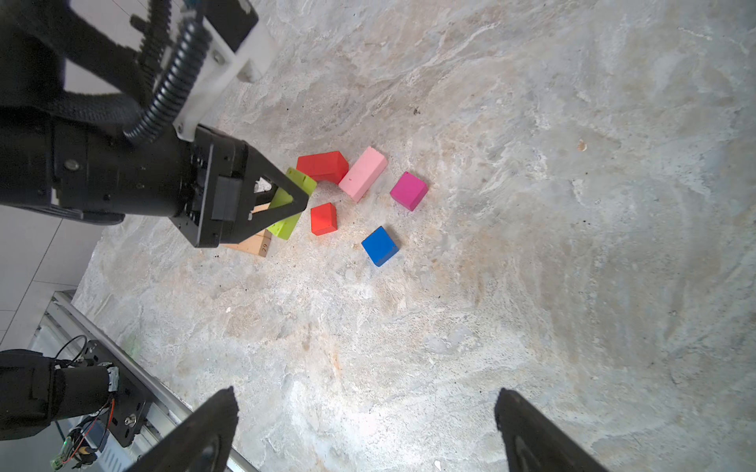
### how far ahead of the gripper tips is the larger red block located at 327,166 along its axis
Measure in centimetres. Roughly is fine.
Depth-wise, along the approach, the larger red block located at 327,166 lies in front of the fingers by 28 centimetres.

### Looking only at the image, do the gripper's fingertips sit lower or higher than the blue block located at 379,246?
In the image, the gripper's fingertips appear lower than the blue block located at 379,246.

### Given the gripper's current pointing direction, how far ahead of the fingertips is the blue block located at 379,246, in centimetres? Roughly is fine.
Projected onto the approach axis, the distance from the fingertips to the blue block located at 379,246 comes to 20 centimetres.

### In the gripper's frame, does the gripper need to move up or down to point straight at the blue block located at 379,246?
In the gripper's frame, the vertical direction toward the blue block located at 379,246 is down.

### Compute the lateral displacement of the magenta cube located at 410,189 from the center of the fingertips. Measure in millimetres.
For the fingers to line up with the magenta cube located at 410,189, the hand should shift 54 millimetres to the right.

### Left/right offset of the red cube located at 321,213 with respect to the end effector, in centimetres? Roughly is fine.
Relative to the jaws, the side-to-side position of the red cube located at 321,213 is 5 centimetres to the left.

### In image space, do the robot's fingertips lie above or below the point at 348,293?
In the image, the robot's fingertips are below the point at 348,293.

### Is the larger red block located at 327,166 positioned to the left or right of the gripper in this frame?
From the hand's current position, the larger red block located at 327,166 is to the left.

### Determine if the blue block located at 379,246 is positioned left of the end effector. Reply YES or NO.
NO

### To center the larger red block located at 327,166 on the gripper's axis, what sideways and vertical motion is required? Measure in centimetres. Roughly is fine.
The in-plane displacement from the gripper axis to the larger red block located at 327,166 amounts to 4 centimetres to the left and 3 centimetres up.

